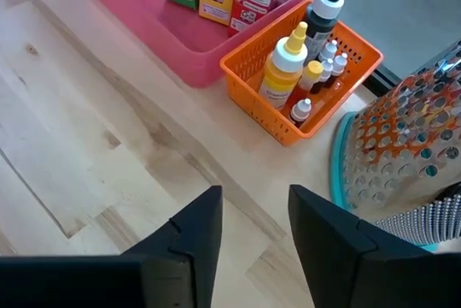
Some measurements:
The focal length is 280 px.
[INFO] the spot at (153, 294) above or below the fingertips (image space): below
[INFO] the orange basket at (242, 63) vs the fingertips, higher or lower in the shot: higher
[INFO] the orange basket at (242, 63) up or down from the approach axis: up
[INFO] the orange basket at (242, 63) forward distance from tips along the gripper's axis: 214 mm
